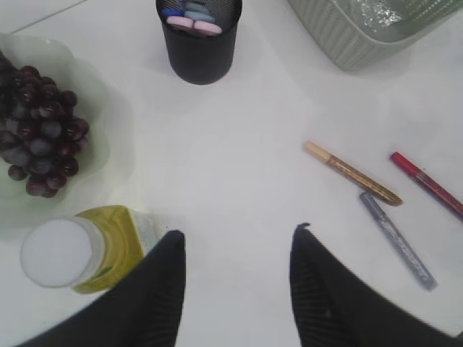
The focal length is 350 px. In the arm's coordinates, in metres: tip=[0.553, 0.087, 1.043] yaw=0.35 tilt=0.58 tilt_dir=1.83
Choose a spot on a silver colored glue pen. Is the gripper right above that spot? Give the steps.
Silver colored glue pen: at (393, 234)
Where the gripper would land: (218, 242)
Offset right in the image ≈ 0.196 m
Offset up in the image ≈ 0.012 m
Image right, in the arm's axes = (cos(yaw), sin(yaw)) = (cos(0.35), sin(0.35)) = (0.939, 0.343)
Image up, in the arm's axes = (-sin(yaw), cos(yaw)) = (-0.343, 0.939)
Move = offset right * image right + offset up * image up = 0.196 * (0.939, 0.343) + 0.012 * (-0.343, 0.939) = (0.180, 0.078) m
Goal = tip + move = (0.553, 0.087) + (0.180, 0.078) = (0.733, 0.165) m
Length of the move = sqrt(0.180^2 + 0.078^2) = 0.196 m
Lined up (within 0.02 m)? 0.196 >= 0.02, so no
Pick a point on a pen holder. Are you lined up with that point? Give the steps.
Pen holder: at (201, 61)
Where the gripper would land: (218, 242)
Offset right in the image ≈ -0.023 m
Offset up in the image ≈ 0.187 m
Image right, in the arm's axes = (cos(yaw), sin(yaw)) = (cos(0.35), sin(0.35)) = (0.939, 0.343)
Image up, in the arm's axes = (-sin(yaw), cos(yaw)) = (-0.343, 0.939)
Move = offset right * image right + offset up * image up = -0.023 * (0.939, 0.343) + 0.187 * (-0.343, 0.939) = (-0.086, 0.168) m
Goal = tip + move = (0.553, 0.087) + (-0.086, 0.168) = (0.467, 0.255) m
Length of the move = sqrt((-0.086)^2 + 0.168^2) = 0.189 m
Lined up (within 0.02 m)? 0.189 >= 0.02, so no
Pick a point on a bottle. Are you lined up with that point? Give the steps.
Bottle: at (87, 251)
Where the gripper would land: (218, 242)
Offset right in the image ≈ -0.076 m
Offset up in the image ≈ -0.002 m
Image right, in the arm's axes = (cos(yaw), sin(yaw)) = (cos(0.35), sin(0.35)) = (0.939, 0.343)
Image up, in the arm's axes = (-sin(yaw), cos(yaw)) = (-0.343, 0.939)
Move = offset right * image right + offset up * image up = -0.076 * (0.939, 0.343) + (-0.002) * (-0.343, 0.939) = (-0.071, -0.028) m
Goal = tip + move = (0.553, 0.087) + (-0.071, -0.028) = (0.482, 0.059) m
Length of the move = sqrt((-0.071)^2 + (-0.028)^2) = 0.076 m
Lined up (within 0.02 m)? 0.076 >= 0.02, so no
